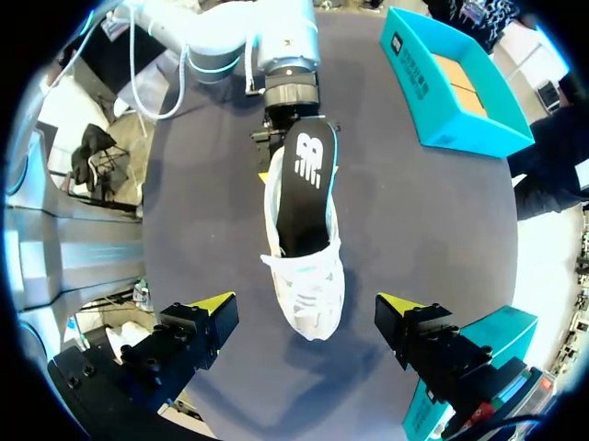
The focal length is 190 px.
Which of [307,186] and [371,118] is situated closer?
[307,186]

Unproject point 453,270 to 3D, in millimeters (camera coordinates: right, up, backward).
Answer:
(294, -90, -303)

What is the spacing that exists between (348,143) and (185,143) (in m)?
0.36

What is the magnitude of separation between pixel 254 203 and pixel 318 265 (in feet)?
0.63

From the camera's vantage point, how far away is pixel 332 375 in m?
0.31

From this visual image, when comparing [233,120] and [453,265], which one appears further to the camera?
[233,120]

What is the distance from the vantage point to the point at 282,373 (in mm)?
317

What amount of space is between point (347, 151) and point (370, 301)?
27.3cm

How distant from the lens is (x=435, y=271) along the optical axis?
0.31 metres

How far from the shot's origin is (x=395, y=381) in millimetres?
298

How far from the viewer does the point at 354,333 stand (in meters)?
0.31

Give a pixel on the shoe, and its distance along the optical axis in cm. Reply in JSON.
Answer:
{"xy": [307, 276], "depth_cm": 20.4}

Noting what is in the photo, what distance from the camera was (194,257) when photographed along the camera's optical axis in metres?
0.34

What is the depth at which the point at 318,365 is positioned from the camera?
0.31 meters

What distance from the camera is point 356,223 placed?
321 mm

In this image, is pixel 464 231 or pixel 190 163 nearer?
pixel 464 231

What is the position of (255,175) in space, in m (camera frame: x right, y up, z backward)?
(-0.094, 0.093, -0.335)

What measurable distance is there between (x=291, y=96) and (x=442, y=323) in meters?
0.23
